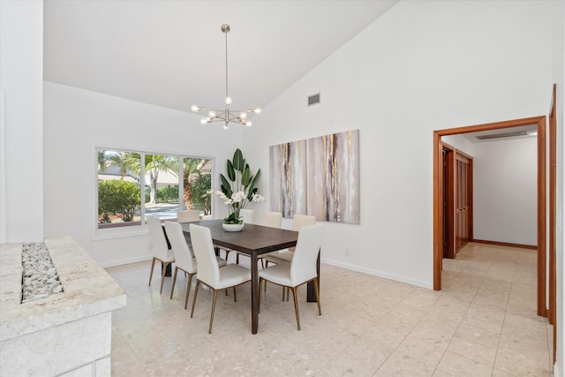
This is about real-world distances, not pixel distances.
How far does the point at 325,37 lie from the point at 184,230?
3436 mm

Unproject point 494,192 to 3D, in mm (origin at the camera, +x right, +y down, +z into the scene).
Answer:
(4773, 99, 6121)

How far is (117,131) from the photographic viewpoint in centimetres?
453

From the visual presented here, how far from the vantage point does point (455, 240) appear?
17.0 ft

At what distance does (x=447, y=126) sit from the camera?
333 centimetres

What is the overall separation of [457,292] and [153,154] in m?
5.19

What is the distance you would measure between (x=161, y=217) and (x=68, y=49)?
290 cm

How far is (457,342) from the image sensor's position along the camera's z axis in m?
2.28

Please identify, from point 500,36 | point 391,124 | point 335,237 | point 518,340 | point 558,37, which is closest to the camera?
point 558,37

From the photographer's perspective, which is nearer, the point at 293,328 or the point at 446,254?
the point at 293,328

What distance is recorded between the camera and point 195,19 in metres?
3.34

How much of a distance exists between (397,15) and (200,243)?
3.89m

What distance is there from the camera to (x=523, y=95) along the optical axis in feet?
9.28

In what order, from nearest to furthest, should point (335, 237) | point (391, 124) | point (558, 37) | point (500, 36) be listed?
point (558, 37)
point (500, 36)
point (391, 124)
point (335, 237)

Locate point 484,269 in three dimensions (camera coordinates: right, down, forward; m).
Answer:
(3.15, 1.27, 4.25)

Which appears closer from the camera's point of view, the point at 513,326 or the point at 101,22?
the point at 513,326

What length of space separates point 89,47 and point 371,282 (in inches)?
188

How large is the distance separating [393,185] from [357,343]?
2.22 metres

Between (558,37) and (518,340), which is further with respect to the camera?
(518,340)

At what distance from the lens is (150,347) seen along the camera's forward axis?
2.23 metres

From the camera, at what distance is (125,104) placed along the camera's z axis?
4.59 m

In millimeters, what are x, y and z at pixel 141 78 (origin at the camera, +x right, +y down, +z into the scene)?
(-2153, -1688, 4164)

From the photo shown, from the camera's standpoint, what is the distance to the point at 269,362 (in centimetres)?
203
